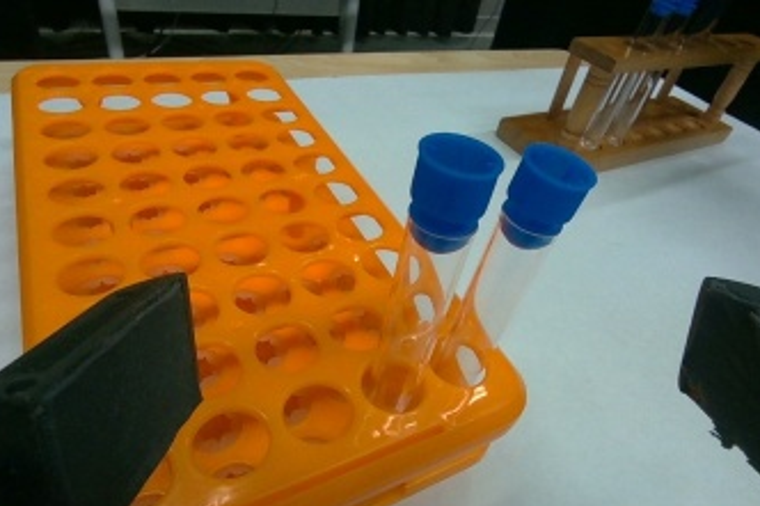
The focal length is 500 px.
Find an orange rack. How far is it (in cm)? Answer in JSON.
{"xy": [186, 177], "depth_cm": 19.6}
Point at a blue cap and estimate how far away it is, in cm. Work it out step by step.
Position in the image: (461, 165)
Edges: (442, 253), (464, 136)
Apparent span = sqrt((464 - 442)^2 + (253 - 136)^2) = 119 px
Real span: about 2.3 cm
Distance from the camera = focal length * real span / apparent span = 500 * 2.3 / 119 = 9.7 cm
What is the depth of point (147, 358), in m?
0.07
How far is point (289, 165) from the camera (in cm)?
21.0
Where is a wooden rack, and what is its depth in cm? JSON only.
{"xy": [671, 129], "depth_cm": 42.4}
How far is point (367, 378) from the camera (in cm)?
14.2
